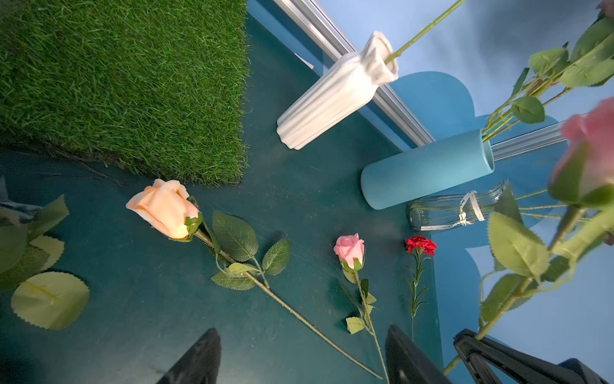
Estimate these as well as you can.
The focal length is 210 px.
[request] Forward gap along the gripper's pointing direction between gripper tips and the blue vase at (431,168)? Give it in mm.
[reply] Something like 287 mm.
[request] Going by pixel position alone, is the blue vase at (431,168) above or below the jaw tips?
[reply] In the photo, the blue vase at (431,168) is above the jaw tips.
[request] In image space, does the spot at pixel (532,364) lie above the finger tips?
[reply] No.
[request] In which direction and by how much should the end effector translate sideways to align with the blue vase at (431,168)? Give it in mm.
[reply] That's 216 mm right.
